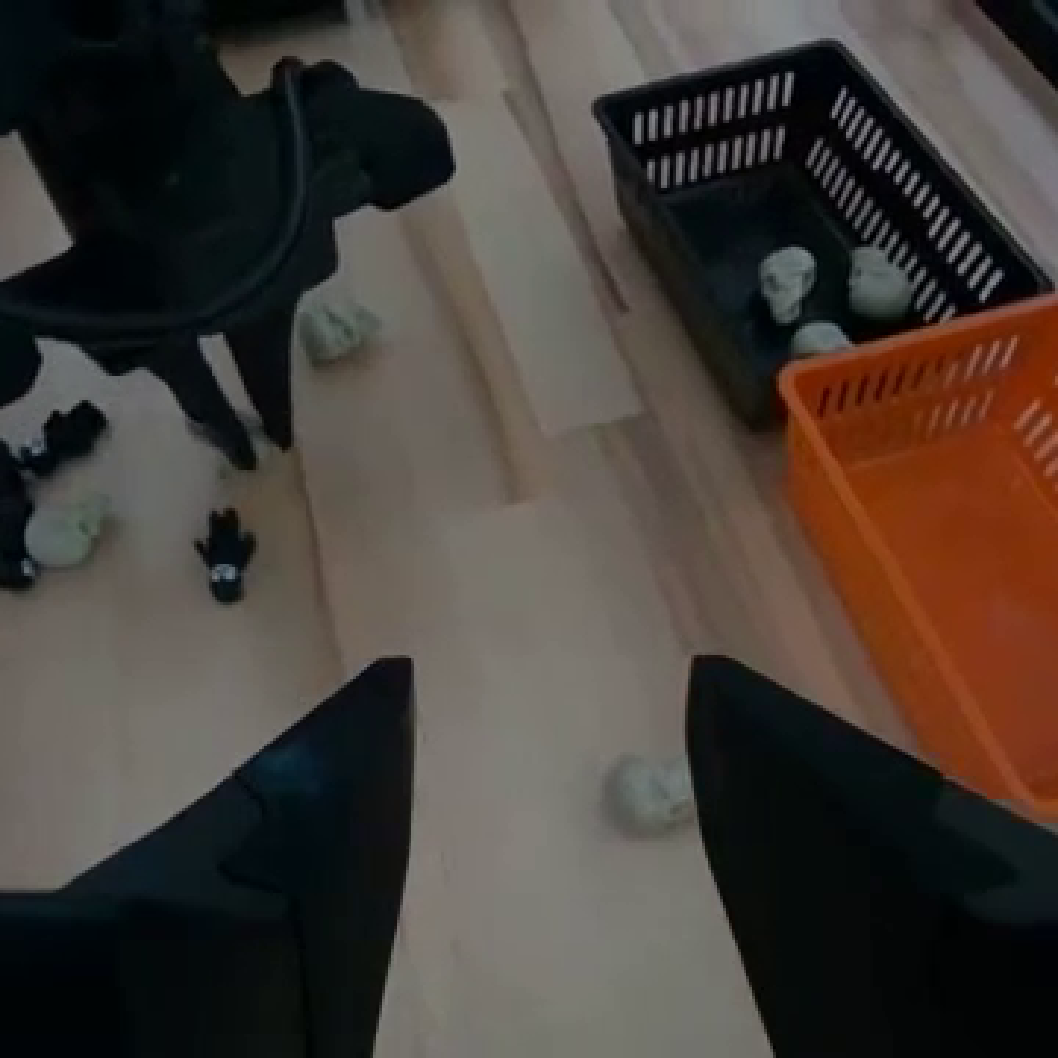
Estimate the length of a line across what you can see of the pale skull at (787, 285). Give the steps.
Actual size ≈ 2.9 cm
Endpoints: (787, 248), (787, 321)
Size in the image = 321 - 248 = 73 px
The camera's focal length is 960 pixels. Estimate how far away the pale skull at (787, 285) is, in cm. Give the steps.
Depth = focal length × actual size / size in the image = 960 × 2.9 / 73 = 38.1 cm
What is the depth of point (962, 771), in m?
0.273
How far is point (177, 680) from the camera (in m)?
0.328
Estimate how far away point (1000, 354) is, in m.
0.332
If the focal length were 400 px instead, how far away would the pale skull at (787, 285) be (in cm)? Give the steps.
Depth = focal length × actual size / size in the image = 400 × 2.9 / 73 = 15.9 cm
